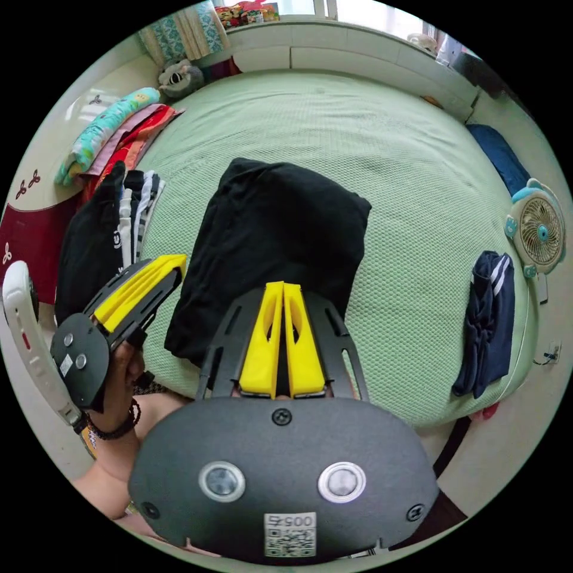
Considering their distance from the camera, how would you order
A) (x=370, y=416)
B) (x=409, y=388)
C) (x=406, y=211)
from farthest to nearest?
(x=406, y=211), (x=409, y=388), (x=370, y=416)

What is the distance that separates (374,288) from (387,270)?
4.4 cm

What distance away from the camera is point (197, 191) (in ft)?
1.051

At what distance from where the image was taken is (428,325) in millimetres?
244

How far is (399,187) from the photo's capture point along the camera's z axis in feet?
0.947

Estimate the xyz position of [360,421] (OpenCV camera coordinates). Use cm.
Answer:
(2.5, 4.5, 4.4)

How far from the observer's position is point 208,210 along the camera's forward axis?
285mm

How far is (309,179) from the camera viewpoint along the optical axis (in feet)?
0.774

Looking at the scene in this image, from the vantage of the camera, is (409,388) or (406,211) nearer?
(409,388)

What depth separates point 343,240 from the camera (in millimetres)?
210

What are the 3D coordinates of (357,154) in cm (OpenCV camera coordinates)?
(16.6, -33.4, 30.7)

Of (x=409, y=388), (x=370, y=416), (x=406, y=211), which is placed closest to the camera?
(x=370, y=416)

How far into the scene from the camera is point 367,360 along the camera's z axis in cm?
25.0

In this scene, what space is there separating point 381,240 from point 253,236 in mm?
234

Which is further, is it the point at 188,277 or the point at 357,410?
the point at 188,277

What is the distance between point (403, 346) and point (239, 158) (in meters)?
0.510

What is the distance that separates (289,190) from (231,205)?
111 millimetres

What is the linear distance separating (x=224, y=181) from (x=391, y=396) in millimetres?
529

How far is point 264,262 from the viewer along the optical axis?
27.4cm

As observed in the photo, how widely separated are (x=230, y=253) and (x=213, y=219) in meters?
0.079

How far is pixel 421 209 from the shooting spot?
10.78 inches

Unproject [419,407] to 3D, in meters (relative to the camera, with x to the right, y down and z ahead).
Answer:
(0.258, 0.231, 0.218)

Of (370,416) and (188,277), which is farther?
(188,277)
